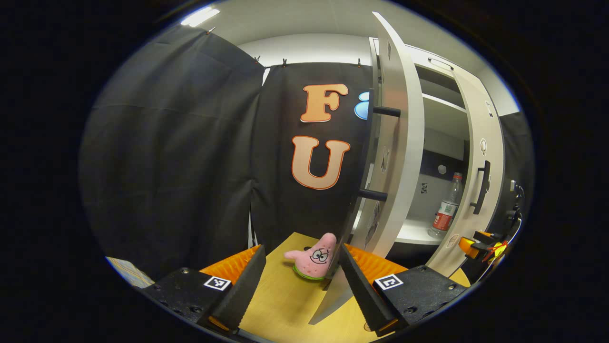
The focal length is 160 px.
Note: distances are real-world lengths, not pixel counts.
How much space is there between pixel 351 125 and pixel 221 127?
0.668 metres

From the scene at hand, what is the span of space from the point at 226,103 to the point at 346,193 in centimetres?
83.4

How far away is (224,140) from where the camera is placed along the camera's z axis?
0.655 m

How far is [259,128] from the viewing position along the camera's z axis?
832mm

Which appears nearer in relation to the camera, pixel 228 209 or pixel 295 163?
pixel 228 209

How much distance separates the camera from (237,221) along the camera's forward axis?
28.79 inches

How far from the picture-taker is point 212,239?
1.960 ft

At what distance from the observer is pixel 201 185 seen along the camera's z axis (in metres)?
0.560

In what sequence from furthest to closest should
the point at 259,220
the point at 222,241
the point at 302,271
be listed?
1. the point at 259,220
2. the point at 222,241
3. the point at 302,271

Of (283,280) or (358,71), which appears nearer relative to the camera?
(283,280)

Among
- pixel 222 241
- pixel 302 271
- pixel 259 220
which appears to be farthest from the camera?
pixel 259 220

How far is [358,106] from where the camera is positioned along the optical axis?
739 millimetres

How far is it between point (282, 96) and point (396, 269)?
41.45 inches

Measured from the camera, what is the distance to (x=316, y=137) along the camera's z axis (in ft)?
2.679

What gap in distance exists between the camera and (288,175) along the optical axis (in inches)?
34.42

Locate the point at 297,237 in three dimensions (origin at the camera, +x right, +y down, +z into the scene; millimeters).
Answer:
(-34, 402, 797)

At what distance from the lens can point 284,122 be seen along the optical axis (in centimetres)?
86.7

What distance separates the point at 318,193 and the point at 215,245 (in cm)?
64.9

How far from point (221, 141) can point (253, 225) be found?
22.49 inches

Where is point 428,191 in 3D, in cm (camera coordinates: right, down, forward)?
(56.6, 8.6, 51.2)

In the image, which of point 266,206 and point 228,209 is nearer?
point 228,209

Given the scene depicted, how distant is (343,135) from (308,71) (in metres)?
0.607

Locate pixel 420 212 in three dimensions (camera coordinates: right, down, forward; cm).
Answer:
(53.3, 19.5, 52.4)
